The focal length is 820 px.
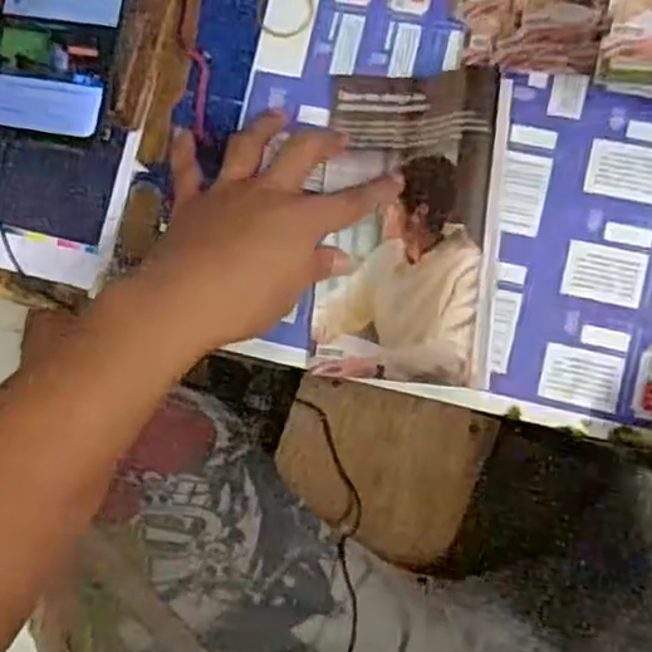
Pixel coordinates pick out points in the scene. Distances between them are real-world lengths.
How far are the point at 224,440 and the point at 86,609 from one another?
0.423ft

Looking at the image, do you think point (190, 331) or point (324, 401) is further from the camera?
point (324, 401)

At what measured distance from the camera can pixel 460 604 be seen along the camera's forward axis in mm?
491

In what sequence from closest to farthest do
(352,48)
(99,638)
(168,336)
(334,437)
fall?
1. (168,336)
2. (99,638)
3. (352,48)
4. (334,437)

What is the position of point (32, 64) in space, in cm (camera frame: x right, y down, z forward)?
(-16.5, -14.6, 44.5)

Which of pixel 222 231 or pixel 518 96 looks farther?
pixel 518 96

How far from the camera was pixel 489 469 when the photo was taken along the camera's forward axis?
55.6 centimetres

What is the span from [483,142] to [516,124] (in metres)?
0.033

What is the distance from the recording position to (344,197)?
44.6cm

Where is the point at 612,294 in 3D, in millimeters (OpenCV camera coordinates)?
(157, -17, 470)

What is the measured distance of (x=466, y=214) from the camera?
1.485ft

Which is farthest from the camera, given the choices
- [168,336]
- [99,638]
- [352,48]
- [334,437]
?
[334,437]

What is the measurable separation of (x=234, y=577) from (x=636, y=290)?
27.4cm

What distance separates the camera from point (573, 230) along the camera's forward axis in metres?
0.474

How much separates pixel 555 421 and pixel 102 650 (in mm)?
277

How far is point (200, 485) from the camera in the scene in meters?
0.478

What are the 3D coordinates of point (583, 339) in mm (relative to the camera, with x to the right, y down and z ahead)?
(142, 8, 470)

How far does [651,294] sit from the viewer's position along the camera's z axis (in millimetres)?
468

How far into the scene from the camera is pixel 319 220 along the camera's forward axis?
0.433 meters

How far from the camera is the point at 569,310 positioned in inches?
18.55

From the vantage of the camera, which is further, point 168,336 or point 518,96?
point 518,96

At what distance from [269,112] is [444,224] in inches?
4.95

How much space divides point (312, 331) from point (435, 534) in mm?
175
